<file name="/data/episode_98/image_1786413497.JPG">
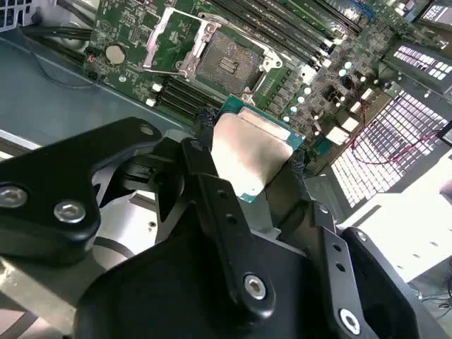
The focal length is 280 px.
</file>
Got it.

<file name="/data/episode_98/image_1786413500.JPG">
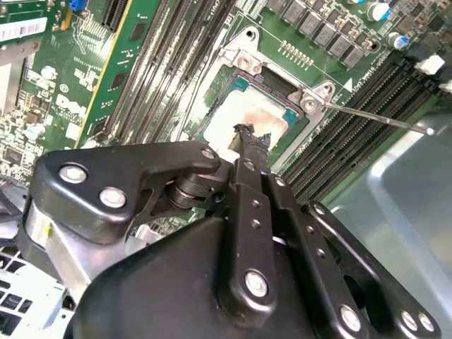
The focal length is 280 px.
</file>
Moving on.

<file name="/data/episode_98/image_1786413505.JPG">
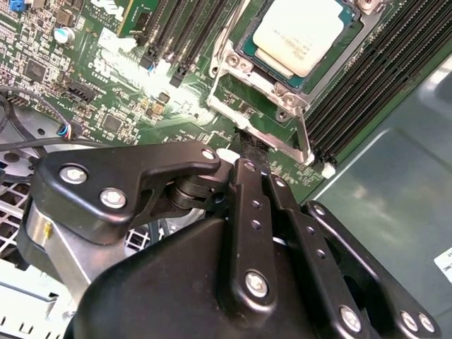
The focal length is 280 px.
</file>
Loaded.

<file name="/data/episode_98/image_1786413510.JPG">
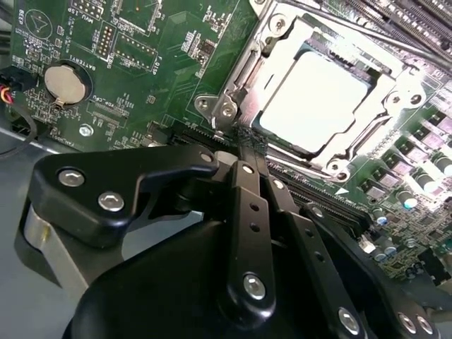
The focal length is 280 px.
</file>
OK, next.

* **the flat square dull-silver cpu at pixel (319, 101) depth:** 137 mm
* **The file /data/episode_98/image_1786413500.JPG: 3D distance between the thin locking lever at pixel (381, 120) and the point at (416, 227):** 68 mm
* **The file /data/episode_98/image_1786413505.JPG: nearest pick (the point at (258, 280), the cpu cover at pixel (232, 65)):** the point at (258, 280)
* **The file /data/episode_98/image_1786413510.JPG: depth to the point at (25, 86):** 137 mm
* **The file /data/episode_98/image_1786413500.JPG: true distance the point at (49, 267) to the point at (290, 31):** 152 mm
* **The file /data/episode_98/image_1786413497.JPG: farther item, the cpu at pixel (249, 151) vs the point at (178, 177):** the cpu at pixel (249, 151)
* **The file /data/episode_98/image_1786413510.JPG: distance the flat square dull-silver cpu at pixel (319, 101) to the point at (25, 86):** 145 mm
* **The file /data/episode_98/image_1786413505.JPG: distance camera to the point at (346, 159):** 214 mm
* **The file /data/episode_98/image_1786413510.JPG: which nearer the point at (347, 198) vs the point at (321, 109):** the point at (321, 109)
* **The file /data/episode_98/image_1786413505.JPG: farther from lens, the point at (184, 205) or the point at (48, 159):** the point at (184, 205)
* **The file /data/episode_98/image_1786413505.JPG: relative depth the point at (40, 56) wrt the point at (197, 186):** 68 mm
